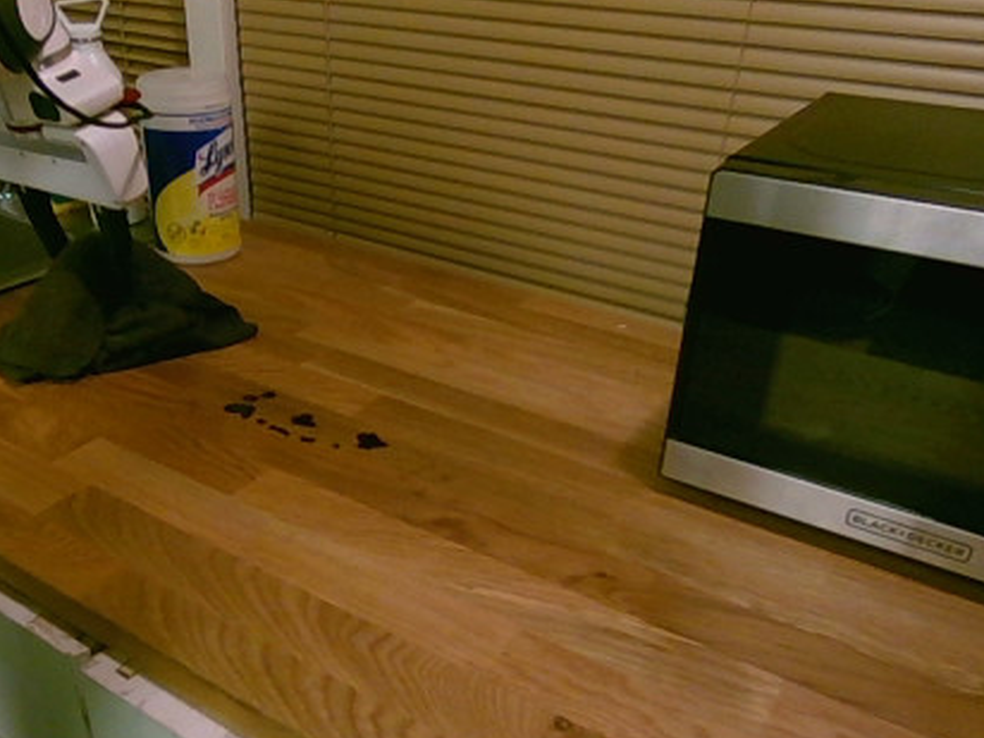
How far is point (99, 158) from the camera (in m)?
0.784
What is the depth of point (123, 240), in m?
0.878
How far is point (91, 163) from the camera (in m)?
0.802
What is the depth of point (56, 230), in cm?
92.9
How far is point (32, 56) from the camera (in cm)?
70.1
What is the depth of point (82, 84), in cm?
77.7
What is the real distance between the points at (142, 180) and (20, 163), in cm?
13.5
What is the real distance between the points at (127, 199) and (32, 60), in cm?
13.9
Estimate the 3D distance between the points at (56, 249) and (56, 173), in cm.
11.1
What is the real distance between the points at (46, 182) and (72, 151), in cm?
6.2
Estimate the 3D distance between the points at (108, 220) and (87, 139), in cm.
9.1
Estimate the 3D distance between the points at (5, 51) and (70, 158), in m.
0.143
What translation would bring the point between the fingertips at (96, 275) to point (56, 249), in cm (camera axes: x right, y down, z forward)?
-4.0, -2.6, -0.1
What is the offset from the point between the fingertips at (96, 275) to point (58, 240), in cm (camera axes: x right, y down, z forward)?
-3.7, -3.5, -0.3
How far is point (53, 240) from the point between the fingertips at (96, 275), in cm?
5.3
